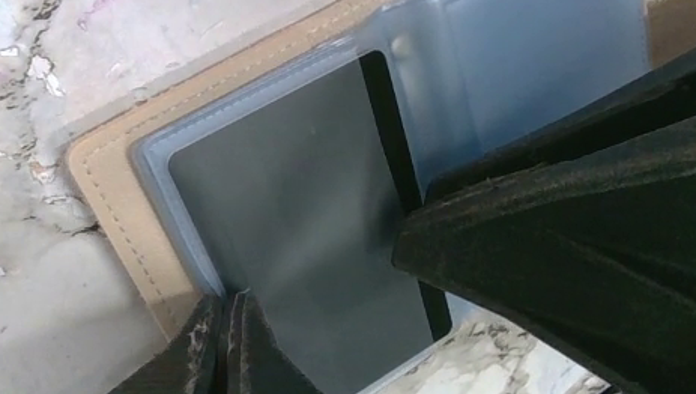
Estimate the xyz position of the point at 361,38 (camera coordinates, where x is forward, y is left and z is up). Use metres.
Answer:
(0.150, -0.003, 0.036)

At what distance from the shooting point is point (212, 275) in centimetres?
14.6

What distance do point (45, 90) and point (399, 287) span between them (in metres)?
0.100

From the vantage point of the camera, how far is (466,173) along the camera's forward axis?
0.513 ft

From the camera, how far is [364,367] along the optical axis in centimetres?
17.8

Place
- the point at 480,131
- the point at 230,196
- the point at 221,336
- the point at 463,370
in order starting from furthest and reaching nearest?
the point at 463,370 → the point at 480,131 → the point at 230,196 → the point at 221,336

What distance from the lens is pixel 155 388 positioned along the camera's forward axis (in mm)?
85

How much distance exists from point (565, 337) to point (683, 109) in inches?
1.95

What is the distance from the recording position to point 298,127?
14.7 centimetres

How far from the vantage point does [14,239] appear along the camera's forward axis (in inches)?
5.04

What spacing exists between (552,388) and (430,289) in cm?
8.2

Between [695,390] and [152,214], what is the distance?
0.363 feet

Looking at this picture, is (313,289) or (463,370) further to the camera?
(463,370)

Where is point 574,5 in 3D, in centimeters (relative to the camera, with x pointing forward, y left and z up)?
(16.8, -5.4, 4.6)

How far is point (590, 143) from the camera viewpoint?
143 mm

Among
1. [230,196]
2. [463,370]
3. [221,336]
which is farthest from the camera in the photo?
[463,370]

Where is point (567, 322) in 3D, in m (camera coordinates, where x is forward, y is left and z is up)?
(0.137, -0.044, -0.026)

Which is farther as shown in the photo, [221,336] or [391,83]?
[391,83]

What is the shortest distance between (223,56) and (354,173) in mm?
41

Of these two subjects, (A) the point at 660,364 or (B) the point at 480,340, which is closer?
(A) the point at 660,364

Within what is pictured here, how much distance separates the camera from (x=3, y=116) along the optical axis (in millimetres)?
121

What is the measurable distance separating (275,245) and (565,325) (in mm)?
64

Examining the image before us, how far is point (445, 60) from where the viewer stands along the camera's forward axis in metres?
0.157
